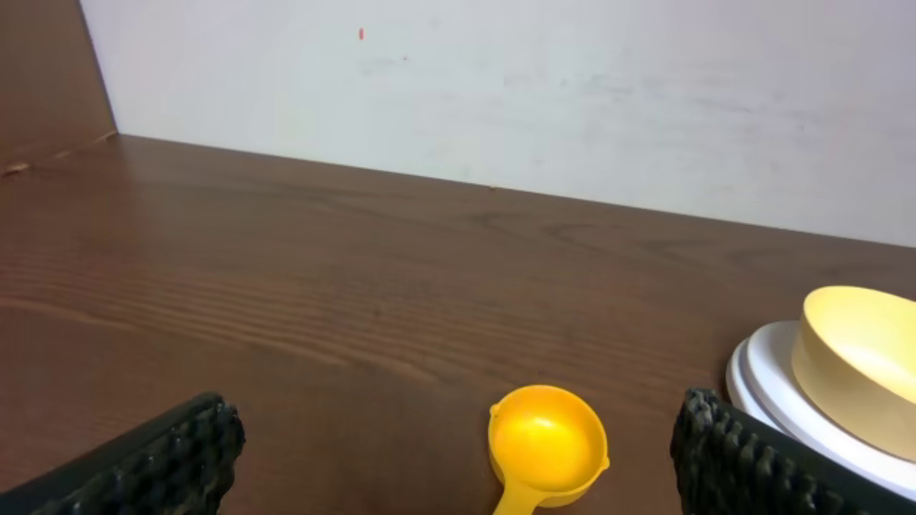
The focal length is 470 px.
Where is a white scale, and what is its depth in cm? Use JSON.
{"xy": [775, 402], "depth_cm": 28.7}
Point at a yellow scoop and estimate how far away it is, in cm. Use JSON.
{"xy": [548, 441], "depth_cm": 27.5}
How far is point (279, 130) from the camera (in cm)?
60.8
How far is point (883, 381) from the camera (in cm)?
30.2
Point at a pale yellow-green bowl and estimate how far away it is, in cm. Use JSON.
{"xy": [850, 314], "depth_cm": 31.7}
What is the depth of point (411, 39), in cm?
53.6
